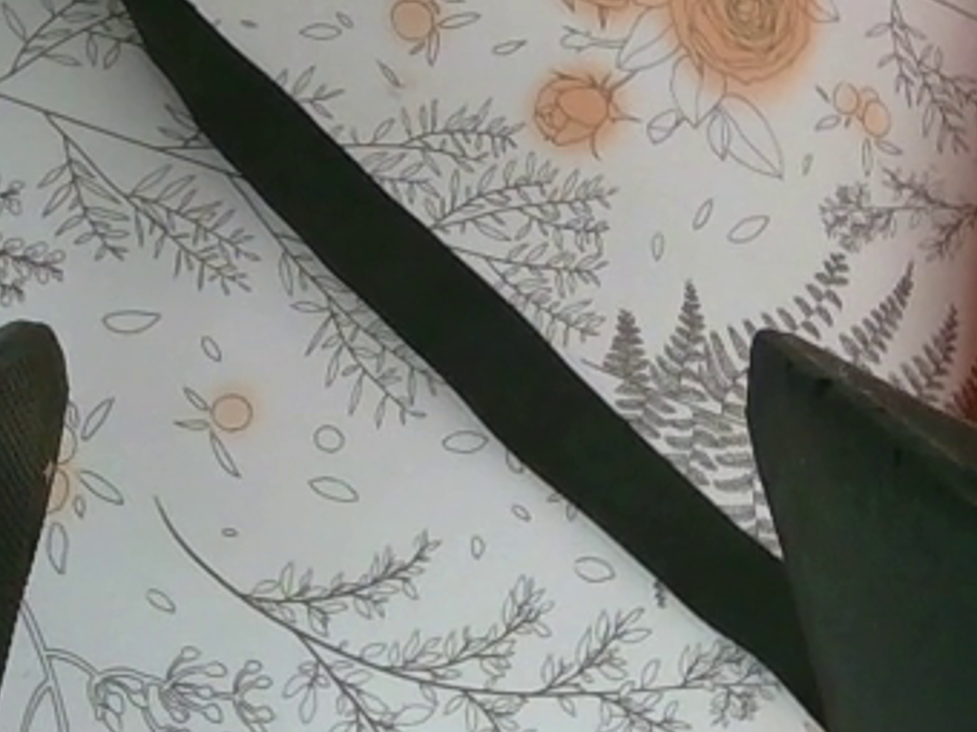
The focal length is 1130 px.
Camera stays still; the ribbon near (320, 210) moves. Right or left to be horizontally centred?
right
moving the gripper 6 cm forward: do the fingertips end up past the ribbon near (320, 210)?
no
